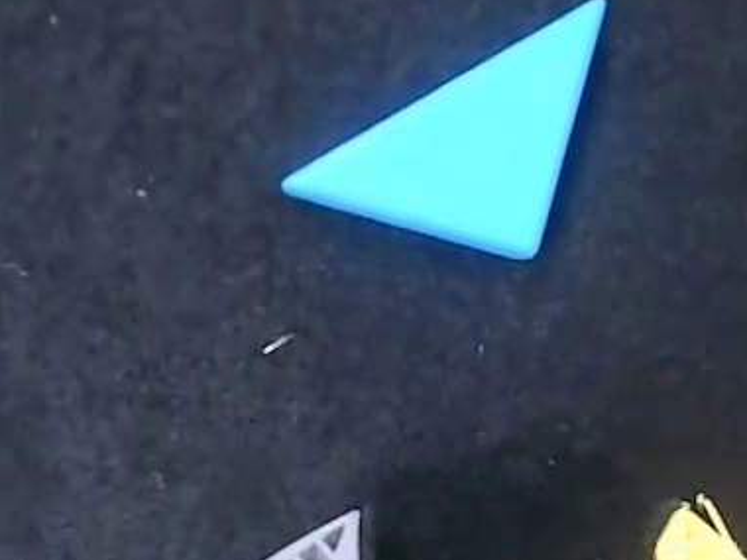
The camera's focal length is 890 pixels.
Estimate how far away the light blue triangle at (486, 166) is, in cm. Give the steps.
Physical size: about 2.5 cm
Opposite edges: (440, 87), (536, 252)
Apparent size = sqrt((536 - 440)^2 + (252 - 87)^2) = 191 px
Distance from the camera = focal length * physical size / apparent size = 890 * 2.5 / 191 = 11.6 cm
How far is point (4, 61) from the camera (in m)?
0.117
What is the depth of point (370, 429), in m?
0.124
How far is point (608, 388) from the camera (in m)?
0.125
